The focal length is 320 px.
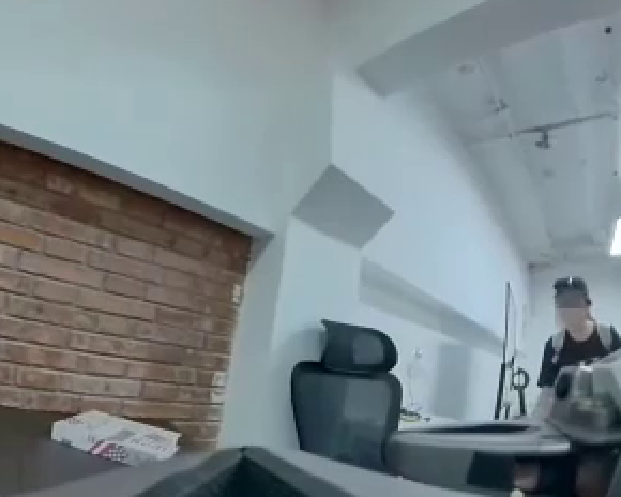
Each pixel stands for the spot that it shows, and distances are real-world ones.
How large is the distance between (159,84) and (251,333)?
0.79m

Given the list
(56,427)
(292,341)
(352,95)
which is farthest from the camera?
(352,95)

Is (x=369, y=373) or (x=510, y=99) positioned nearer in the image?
(x=369, y=373)

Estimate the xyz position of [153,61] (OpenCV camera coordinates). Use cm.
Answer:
(-41.5, -55.0, 79.2)

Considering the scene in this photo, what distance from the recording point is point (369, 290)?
1544 millimetres

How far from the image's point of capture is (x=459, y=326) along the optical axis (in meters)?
2.43

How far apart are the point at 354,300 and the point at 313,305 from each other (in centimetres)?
22.8

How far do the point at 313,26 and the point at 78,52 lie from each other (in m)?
1.10

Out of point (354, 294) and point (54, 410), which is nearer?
point (54, 410)

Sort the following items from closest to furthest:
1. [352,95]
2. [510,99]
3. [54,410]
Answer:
[54,410], [352,95], [510,99]

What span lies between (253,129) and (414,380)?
1.46 m

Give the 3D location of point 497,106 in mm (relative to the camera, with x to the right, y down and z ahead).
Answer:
(1493, -1129, 2423)

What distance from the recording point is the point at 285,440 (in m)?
0.89

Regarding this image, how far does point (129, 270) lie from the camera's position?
0.79 m

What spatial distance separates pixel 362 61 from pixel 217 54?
1.782 ft

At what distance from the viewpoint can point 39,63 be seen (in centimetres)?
55.9

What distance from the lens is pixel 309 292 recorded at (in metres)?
1.04

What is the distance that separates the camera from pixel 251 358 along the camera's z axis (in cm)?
93.5

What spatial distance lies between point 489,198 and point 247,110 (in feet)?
10.01

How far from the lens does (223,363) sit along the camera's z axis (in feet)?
3.19

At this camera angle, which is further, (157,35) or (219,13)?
(219,13)

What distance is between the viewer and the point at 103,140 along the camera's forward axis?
0.67 metres

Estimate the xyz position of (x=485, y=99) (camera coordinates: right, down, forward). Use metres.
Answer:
(1.368, -1.154, 2.389)
